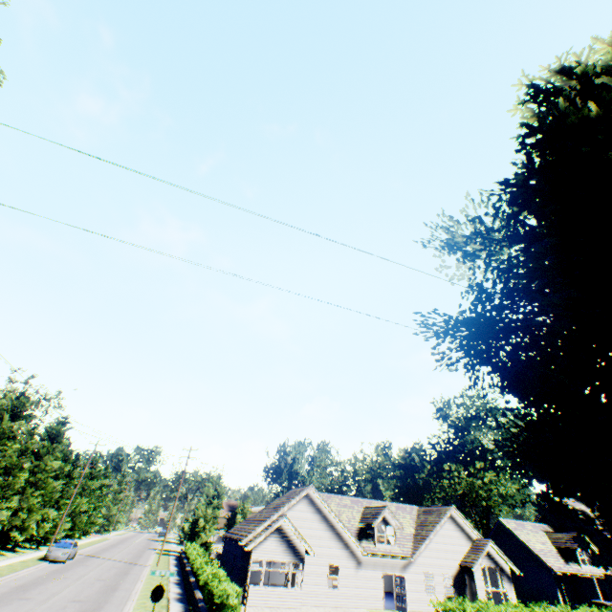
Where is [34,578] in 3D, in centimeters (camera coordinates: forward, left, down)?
(2223, 1970, 1977)

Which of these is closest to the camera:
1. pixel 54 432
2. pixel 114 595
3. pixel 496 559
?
pixel 114 595

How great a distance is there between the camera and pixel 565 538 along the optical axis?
34.4 m

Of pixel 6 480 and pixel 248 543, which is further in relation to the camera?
pixel 6 480

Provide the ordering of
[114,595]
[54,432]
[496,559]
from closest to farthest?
[114,595] < [496,559] < [54,432]

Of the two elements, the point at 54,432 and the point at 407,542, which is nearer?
the point at 407,542

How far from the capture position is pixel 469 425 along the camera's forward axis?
69.4 metres

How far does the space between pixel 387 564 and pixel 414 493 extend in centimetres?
4786

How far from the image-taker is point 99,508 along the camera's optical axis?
55.8 meters

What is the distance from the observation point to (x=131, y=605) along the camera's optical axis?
17.6 meters

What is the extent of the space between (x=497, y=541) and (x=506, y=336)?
4500 centimetres

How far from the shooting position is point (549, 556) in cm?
3266

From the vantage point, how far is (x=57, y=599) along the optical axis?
17750 mm

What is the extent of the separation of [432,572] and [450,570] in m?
2.04

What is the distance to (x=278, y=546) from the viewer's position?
2319cm

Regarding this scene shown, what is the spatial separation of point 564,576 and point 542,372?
45178mm

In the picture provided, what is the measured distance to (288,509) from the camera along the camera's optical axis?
84.4ft

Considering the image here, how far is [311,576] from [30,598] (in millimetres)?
17871

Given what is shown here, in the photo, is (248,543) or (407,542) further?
(407,542)

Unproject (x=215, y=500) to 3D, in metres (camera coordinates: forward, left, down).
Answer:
(51.72, 15.27, 32.89)

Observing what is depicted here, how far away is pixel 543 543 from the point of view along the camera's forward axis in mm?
34625

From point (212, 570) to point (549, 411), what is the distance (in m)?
22.8

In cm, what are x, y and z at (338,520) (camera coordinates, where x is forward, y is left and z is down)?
(2617, -274, 1836)
